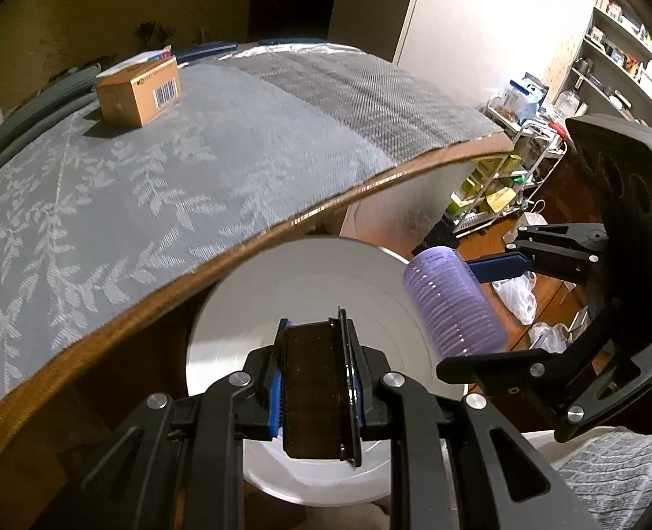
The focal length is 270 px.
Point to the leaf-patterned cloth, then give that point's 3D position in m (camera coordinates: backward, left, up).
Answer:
(97, 188), at (-0.126, 0.149, 0.051)

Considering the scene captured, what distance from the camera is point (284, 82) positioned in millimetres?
242

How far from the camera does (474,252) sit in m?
1.30

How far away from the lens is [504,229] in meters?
1.48

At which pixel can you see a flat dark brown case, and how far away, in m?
(315, 392), 0.077 m

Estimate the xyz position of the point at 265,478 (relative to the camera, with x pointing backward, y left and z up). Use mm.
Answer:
(-170, 48, -177)

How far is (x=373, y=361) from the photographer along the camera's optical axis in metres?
0.09

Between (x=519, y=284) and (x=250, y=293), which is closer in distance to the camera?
(x=250, y=293)

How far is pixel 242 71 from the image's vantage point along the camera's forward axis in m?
0.26

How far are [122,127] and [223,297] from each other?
0.19 meters

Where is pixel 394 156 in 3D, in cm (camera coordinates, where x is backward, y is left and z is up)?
(-18.5, -5.1, 8.0)

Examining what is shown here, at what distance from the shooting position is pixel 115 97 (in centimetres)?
13.9

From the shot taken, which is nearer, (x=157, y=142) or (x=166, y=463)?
(x=166, y=463)

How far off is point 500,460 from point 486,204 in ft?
4.58

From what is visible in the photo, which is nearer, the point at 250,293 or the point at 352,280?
the point at 250,293

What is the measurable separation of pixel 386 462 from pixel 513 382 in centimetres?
21.1

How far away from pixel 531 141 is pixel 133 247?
1558 mm

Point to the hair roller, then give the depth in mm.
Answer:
(453, 307), 126 mm

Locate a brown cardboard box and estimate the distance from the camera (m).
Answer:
(139, 92), 0.143 m

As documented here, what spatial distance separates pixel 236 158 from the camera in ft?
0.51

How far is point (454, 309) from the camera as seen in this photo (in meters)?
0.13

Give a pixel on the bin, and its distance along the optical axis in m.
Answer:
[246,303], 0.289 m
